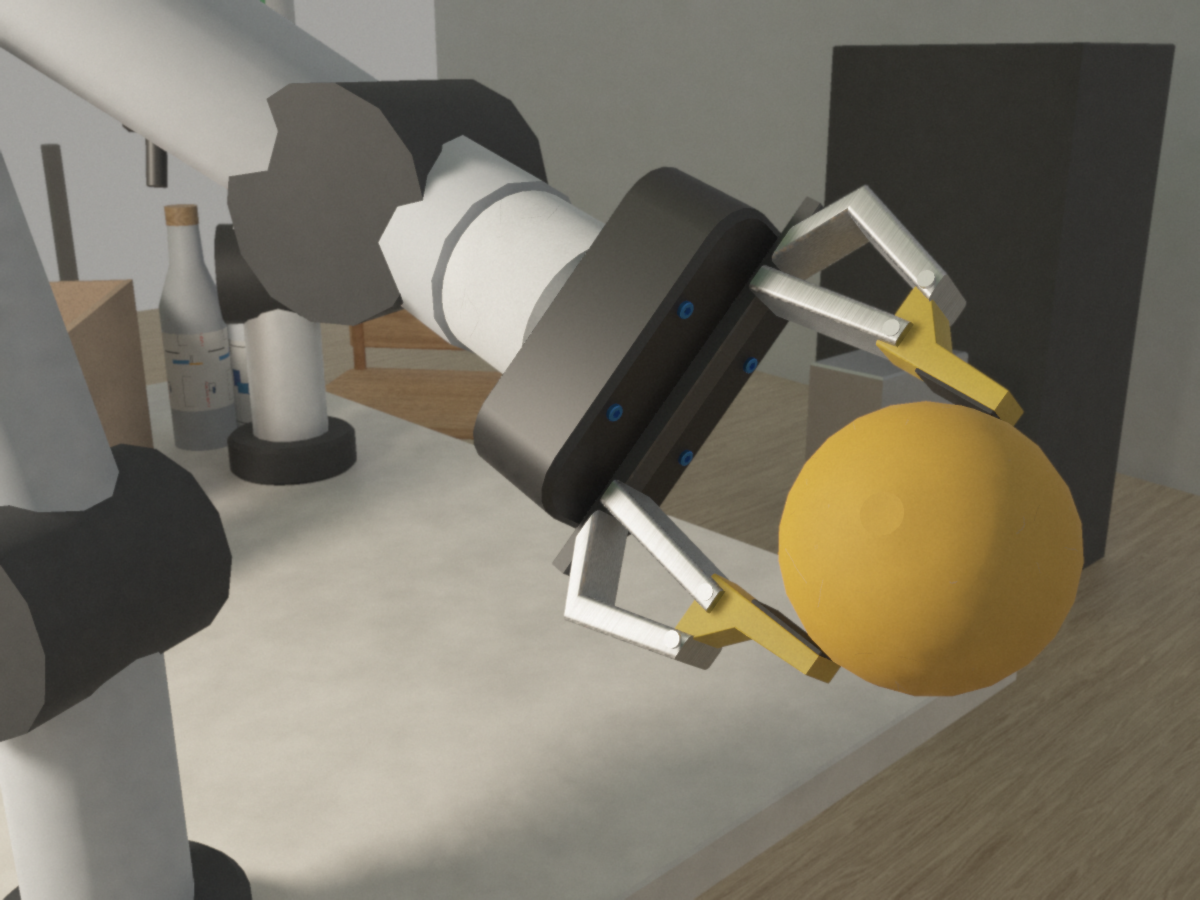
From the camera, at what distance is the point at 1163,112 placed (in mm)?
2495

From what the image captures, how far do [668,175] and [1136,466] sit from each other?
336.7 cm

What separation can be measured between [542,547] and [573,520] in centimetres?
58.7

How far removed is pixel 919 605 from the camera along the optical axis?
25.5cm

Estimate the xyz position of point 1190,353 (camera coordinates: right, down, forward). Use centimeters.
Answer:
(157.1, -25.7, 316.9)

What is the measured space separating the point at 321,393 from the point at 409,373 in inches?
62.82

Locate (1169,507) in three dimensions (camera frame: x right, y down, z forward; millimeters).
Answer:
(1500, 152, 3140)

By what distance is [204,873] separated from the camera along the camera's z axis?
50.0cm

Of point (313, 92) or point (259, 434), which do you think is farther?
point (259, 434)

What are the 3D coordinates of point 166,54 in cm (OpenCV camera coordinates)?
(-14.1, -12.8, 38.7)

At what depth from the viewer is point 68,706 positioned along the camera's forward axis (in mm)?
408

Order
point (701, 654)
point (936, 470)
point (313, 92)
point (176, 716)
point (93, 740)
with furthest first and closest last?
point (176, 716), point (93, 740), point (313, 92), point (701, 654), point (936, 470)

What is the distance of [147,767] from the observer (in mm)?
441

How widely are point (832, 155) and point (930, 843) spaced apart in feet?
4.95

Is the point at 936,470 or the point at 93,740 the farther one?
the point at 93,740

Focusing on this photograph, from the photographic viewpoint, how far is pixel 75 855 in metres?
0.43

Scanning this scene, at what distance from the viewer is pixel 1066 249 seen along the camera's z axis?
7.653 feet

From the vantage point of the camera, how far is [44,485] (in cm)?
40.2

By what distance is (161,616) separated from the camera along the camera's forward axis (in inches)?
16.80

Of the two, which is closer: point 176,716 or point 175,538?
point 175,538

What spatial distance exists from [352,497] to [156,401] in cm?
41.5

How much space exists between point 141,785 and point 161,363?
4.53 metres

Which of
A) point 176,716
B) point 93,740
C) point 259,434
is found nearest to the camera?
point 93,740
